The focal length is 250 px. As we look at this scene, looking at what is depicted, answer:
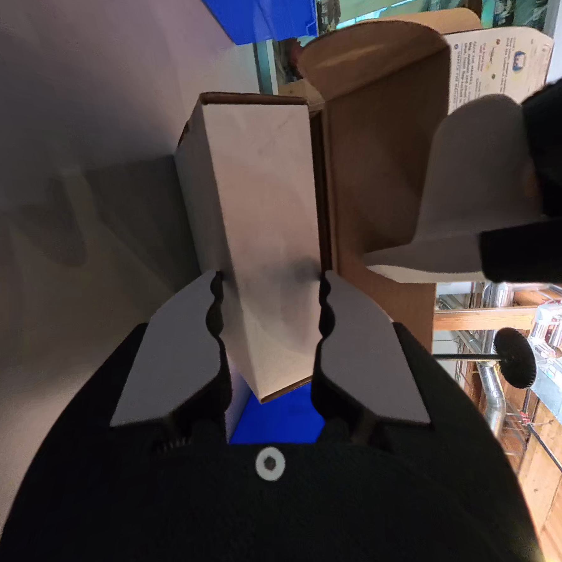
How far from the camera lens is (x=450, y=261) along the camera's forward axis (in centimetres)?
8.7

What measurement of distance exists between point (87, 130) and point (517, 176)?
0.580 feet

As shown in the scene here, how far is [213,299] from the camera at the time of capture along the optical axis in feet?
0.337

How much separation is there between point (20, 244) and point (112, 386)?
73 millimetres

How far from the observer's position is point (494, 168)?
0.080 m

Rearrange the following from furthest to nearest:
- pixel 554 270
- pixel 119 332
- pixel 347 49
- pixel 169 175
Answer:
1. pixel 169 175
2. pixel 119 332
3. pixel 347 49
4. pixel 554 270

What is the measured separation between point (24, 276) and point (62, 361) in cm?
3.8

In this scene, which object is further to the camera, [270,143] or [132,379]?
[270,143]

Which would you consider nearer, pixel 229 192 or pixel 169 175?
pixel 229 192

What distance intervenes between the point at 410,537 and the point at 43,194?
0.156m

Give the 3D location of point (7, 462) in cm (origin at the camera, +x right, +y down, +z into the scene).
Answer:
(-9.7, 6.4, 8.5)

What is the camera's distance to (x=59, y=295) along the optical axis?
0.349 feet

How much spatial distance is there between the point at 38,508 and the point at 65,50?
174 mm

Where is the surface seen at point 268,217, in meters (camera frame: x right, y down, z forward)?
(-0.006, -0.030, 0.119)

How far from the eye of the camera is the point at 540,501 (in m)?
3.647

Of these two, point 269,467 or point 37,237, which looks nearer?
point 269,467

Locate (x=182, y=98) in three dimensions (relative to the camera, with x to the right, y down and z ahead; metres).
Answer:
(-0.080, -0.147, 0.207)

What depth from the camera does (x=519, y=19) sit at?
2.669 meters

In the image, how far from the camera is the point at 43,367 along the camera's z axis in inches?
3.87

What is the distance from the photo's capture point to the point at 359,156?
119 mm

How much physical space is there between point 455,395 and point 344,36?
4.65 inches

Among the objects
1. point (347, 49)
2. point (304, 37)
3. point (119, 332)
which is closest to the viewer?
point (347, 49)

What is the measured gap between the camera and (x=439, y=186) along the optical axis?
93 millimetres
